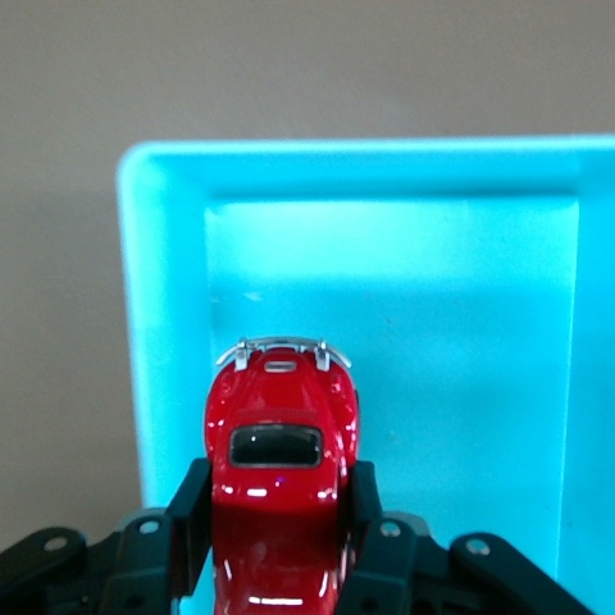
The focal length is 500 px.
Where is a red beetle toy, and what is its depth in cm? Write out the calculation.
Pixel: (278, 450)
Opposite edges: (213, 476), (347, 476)
Apparent size = 347 - 213 = 134 px
Physical size: about 3.6 cm
Depth = focal length * physical size / apparent size = 500 * 3.6 / 134 = 13.4 cm
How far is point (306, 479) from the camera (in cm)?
12.7
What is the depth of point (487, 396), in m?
0.306
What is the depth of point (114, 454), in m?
0.310
